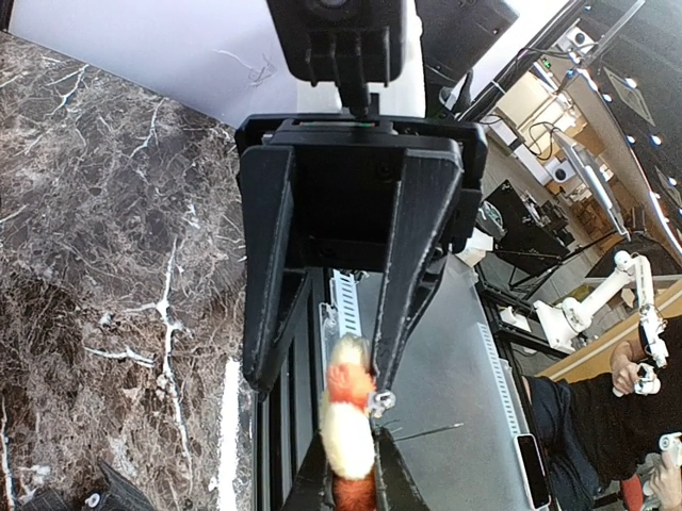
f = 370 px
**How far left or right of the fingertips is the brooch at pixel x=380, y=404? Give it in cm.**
right by 0.8cm

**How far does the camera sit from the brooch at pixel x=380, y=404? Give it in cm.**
8.3cm

